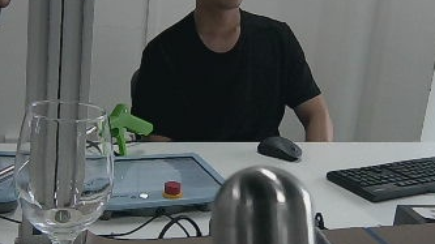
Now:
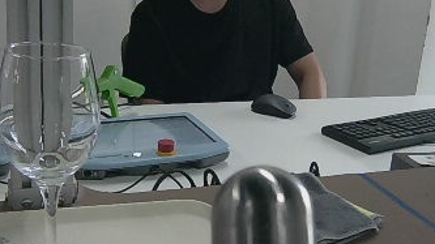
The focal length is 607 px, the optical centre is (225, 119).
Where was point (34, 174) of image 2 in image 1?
[47, 229]
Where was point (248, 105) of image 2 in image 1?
[255, 146]
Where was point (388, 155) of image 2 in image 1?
[392, 205]
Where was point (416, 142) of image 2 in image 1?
[420, 192]
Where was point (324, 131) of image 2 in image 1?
[329, 176]
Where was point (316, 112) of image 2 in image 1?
[322, 156]
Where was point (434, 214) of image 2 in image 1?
out of view
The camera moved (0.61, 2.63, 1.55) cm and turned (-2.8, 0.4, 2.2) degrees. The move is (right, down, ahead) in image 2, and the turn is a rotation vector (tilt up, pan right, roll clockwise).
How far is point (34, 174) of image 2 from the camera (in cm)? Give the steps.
In image 1: (47, 229)
Lens distortion: small
With the camera's turn undone = (47, 229) rotated by (2.8, -0.4, -2.2) degrees = (48, 206)
Disparity in y = 206 - 174 = 32 px
Pixels from centre = 206 - 119 = 87 px
Depth = (focal length · move down - pixels from centre · move ahead) / disparity = (607 · 2.63 - 87 · 1.55) / 32 = (1596.41 - 134.85) / 32 = 1461.56 / 32 = 45.7 cm
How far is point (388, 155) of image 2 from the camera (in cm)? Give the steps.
In image 1: (392, 205)
Lens distortion: small
With the camera's turn undone = (392, 205) rotated by (2.8, -0.4, -2.2) degrees = (389, 168)
Disparity in y = 168 - 155 = 13 px
Pixels from centre = 168 - 119 = 49 px
Depth = (focal length · move down - pixels from centre · move ahead) / disparity = (607 · 2.63 - 49 · 1.55) / 13 = (1596.41 - 75.95) / 13 = 1520.46 / 13 = 117.0 cm
